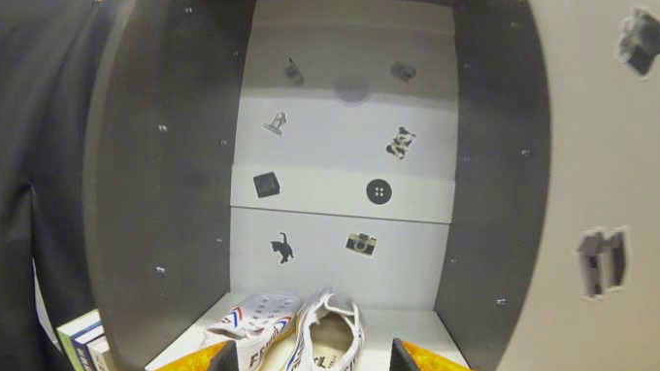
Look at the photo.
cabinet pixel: (x=159, y=180)
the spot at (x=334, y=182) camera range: 47 cm.
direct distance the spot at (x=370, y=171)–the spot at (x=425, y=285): 22 cm.
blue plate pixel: Not found.
